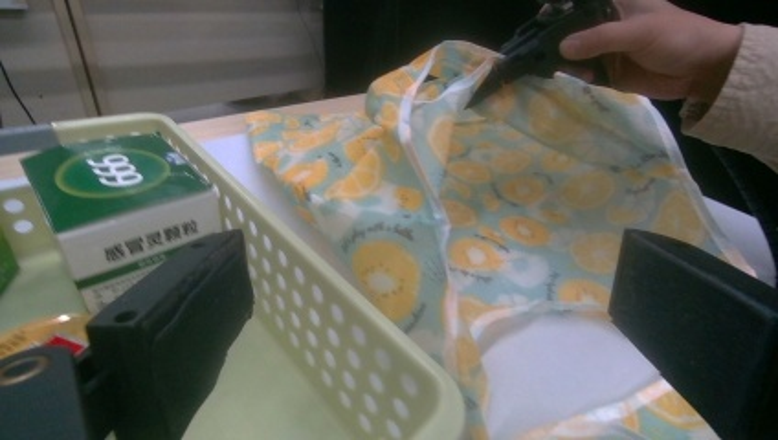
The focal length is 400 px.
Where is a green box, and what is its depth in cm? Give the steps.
Location: (118, 211)
Edge pixels: (56, 236), (198, 171)
Size in the image = √((198 - 56)² + (236 - 171)²) = 156 px
True size ≈ 7.7 cm
Depth = focal length × true size / size in the image = 400 × 7.7 / 156 = 19.7 cm
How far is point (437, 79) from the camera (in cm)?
31.5
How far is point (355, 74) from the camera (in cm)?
165.2
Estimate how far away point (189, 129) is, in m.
0.499
